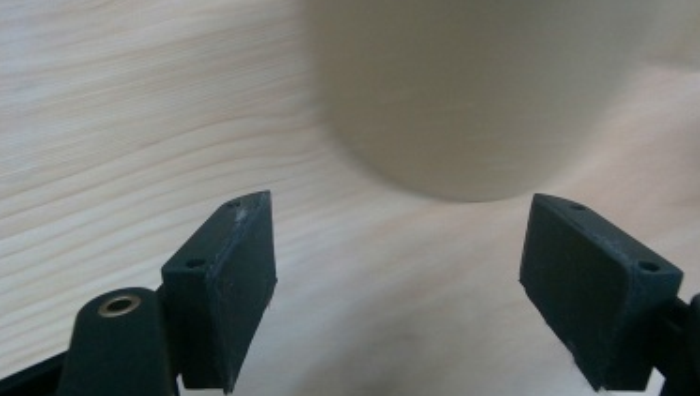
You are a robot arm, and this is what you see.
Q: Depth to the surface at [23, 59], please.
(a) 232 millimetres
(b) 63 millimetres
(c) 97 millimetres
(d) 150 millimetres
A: (a) 232 millimetres
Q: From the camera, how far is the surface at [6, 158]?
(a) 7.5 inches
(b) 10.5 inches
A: (a) 7.5 inches
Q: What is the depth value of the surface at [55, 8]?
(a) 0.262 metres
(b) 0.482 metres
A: (a) 0.262 metres
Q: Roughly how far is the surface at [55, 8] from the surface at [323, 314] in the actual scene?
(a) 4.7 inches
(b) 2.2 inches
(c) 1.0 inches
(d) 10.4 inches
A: (d) 10.4 inches
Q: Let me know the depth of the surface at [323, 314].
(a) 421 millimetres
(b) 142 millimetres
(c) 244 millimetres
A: (b) 142 millimetres
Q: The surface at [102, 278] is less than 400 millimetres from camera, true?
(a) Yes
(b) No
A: (a) Yes
